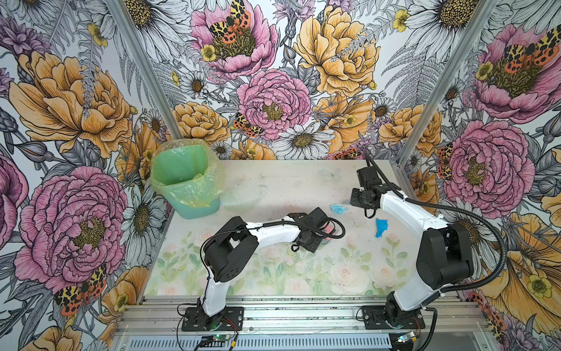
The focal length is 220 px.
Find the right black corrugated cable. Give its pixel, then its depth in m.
(476, 216), 0.473 m
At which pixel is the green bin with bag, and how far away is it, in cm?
(189, 173), 100.0 cm
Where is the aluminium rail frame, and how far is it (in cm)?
(275, 323), 74.8 cm
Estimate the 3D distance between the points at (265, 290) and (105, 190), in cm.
62.1
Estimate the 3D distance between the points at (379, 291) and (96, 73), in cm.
116.4
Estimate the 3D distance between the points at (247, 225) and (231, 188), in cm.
61.4
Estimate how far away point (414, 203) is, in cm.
56.5
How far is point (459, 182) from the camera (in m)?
0.872
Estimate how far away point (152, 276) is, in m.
0.832
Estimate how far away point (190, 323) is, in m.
0.736
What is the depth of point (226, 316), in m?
0.749
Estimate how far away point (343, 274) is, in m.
0.853
